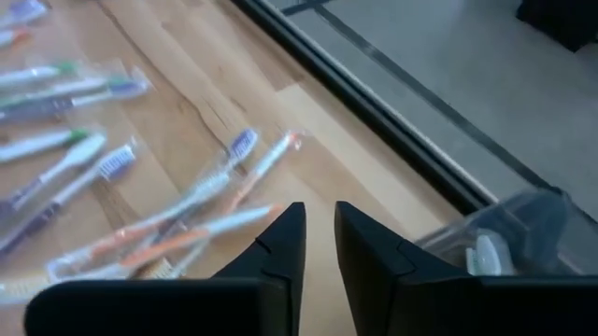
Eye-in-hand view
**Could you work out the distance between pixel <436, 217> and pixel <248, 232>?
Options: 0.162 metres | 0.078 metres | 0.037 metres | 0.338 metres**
0.162 metres

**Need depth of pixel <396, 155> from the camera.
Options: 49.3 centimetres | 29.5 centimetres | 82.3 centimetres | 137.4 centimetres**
29.5 centimetres

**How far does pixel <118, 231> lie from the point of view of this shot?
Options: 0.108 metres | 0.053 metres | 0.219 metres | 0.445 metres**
0.219 metres

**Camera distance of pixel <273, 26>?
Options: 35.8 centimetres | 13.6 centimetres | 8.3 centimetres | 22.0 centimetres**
35.8 centimetres

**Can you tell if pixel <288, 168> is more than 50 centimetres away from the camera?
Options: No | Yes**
No

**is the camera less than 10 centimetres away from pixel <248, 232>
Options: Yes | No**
No

